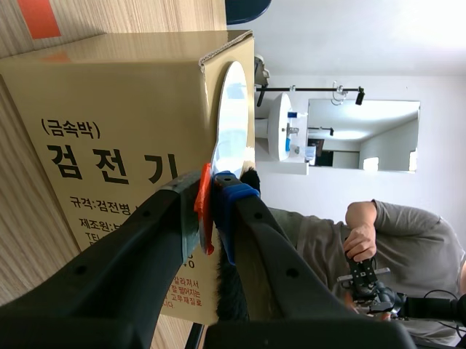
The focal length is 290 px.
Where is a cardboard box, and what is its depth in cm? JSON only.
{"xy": [119, 108], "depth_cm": 12.1}
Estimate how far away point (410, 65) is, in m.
1.89
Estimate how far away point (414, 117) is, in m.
2.12
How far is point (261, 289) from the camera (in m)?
0.07
